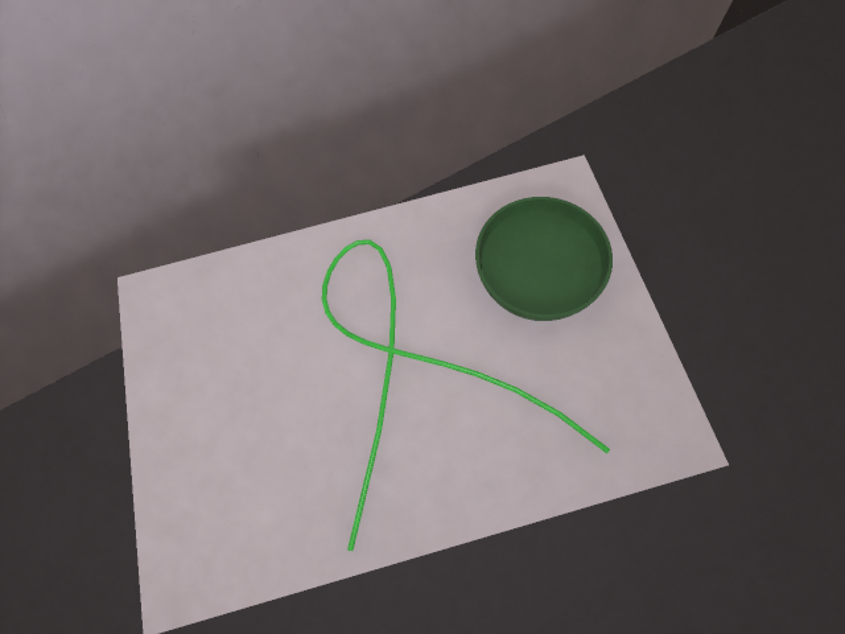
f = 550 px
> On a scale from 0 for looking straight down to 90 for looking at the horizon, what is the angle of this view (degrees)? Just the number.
21
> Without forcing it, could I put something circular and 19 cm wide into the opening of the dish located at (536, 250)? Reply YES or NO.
NO
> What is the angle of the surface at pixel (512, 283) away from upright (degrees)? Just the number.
90
